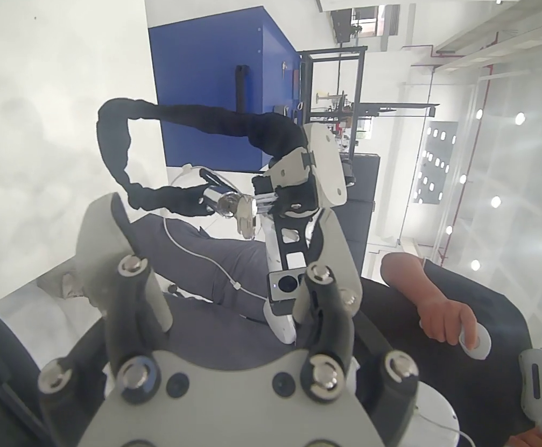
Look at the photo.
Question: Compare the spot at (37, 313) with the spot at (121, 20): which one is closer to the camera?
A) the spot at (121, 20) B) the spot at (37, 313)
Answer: A

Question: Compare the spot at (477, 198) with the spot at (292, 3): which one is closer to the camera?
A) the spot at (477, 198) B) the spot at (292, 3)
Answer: B

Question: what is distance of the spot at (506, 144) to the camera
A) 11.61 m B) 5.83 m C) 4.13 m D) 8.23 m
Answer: B

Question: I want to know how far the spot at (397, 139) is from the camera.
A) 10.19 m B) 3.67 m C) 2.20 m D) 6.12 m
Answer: D

